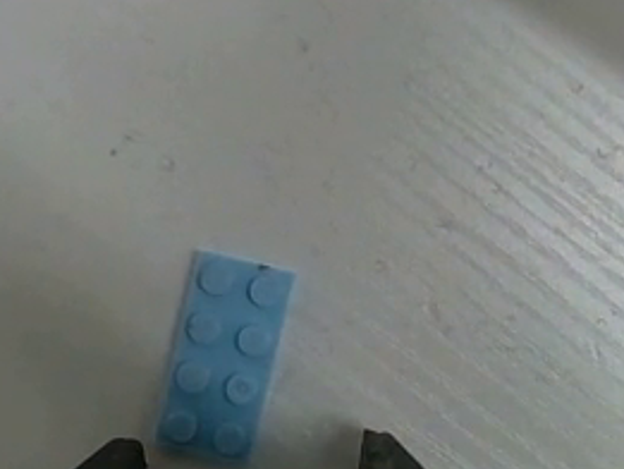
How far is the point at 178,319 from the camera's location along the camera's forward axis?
15.1 cm

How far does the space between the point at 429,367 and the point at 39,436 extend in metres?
0.064

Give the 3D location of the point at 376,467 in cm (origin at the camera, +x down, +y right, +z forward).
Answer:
(3.1, 0.9, 12.4)

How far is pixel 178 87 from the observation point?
0.502 feet

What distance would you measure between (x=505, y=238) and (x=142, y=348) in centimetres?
6.1

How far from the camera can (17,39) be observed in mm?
153

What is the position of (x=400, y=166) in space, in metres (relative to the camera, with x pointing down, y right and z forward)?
(-0.010, 0.014, 0.153)

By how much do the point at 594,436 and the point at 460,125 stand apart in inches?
2.13

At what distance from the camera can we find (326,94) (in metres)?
0.153

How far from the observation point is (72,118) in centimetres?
15.3

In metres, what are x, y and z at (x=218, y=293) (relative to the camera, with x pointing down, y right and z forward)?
(0.010, -0.015, 0.151)

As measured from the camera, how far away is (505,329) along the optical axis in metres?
0.151

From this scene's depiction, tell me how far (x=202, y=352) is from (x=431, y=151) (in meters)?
0.049

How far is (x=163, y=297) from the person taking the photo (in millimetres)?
151

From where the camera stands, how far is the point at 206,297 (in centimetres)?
15.1

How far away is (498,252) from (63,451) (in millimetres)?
77

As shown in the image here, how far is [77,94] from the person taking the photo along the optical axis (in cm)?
15.3

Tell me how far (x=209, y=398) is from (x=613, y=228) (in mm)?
70
